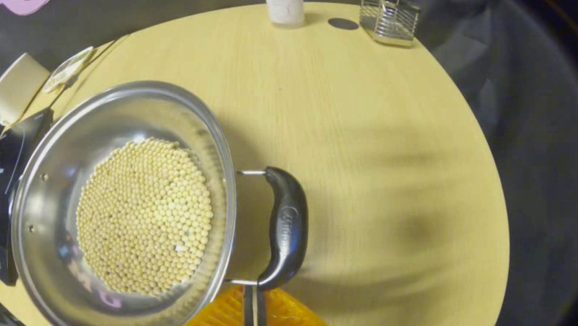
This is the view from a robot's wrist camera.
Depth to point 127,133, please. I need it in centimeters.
It's roughly 22.7 centimeters from the lens.
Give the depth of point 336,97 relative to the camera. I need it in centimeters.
About 26.7 centimeters from the camera.
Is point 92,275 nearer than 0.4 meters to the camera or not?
yes
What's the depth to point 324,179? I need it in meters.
Approximately 0.217 meters.
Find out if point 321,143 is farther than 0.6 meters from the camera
no
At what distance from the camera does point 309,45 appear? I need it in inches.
Somewhere near 12.8 inches.
